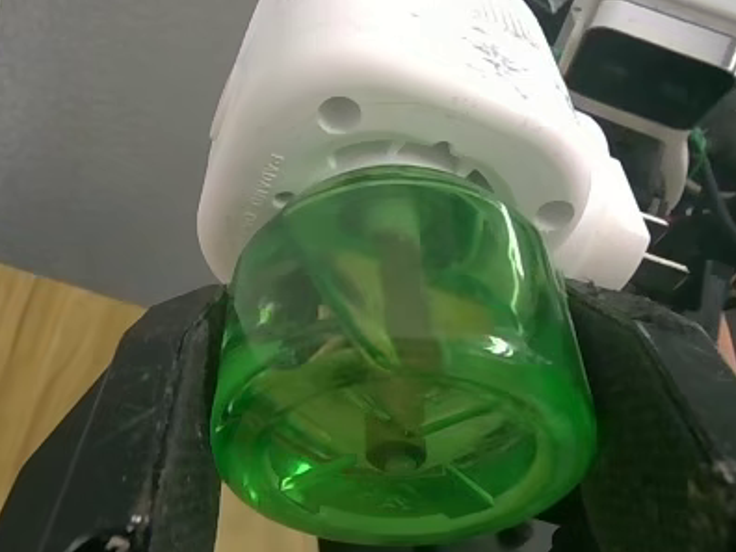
Q1. Taking 48 mm as the threshold, is the spot at (205,214) beyond it from the camera?
A) Yes
B) No
A1. A) Yes

Q2. Taking 39 mm as the threshold, is the green bottle at (396,359) beyond it from the camera?
A) No
B) Yes
A2. B) Yes

Q3. Taking 200 mm as the threshold, is the spot at (445,90) beyond it from the camera?
A) Yes
B) No
A3. B) No

Q4. Taking 100 mm as the threshold, is the spot at (534,474) beyond it from the camera?
A) Yes
B) No
A4. B) No

Q5. Taking 100 mm as the threshold, is the spot at (623,328) beyond it from the camera?
A) Yes
B) No
A5. B) No

